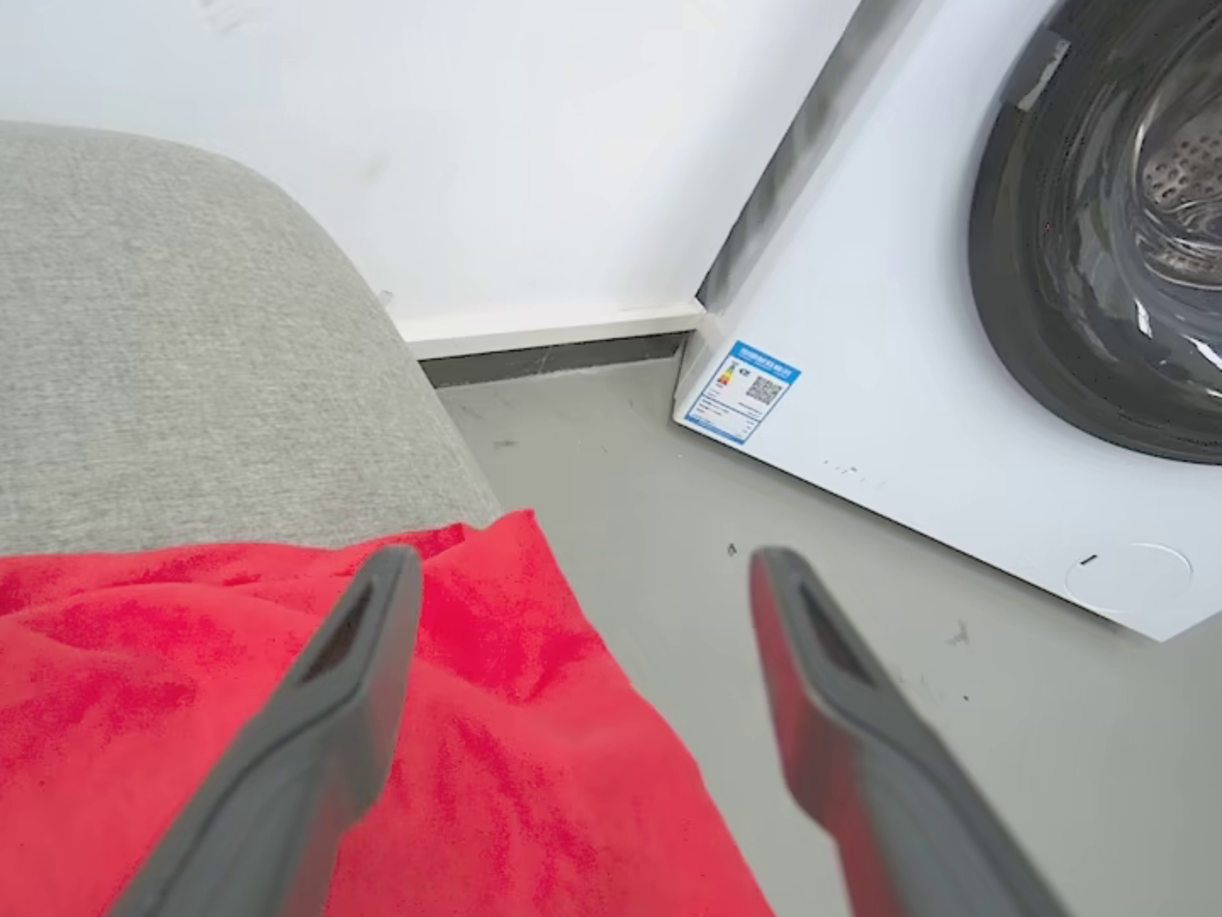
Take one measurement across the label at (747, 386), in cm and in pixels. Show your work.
Real span: about 8.5 cm
Edges: (715, 433), (768, 357)
Apparent span = sqrt((768 - 715)^2 + (433 - 357)^2) = 93 px
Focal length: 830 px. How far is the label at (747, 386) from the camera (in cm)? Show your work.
Depth = focal length * real span / apparent span = 830 * 8.5 / 93 = 75.9 cm
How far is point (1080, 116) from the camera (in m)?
0.547
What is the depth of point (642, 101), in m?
0.632
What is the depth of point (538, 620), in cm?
20.3
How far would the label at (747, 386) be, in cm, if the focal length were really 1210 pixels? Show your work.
Depth = focal length * real span / apparent span = 1210 * 8.5 / 93 = 110.6 cm
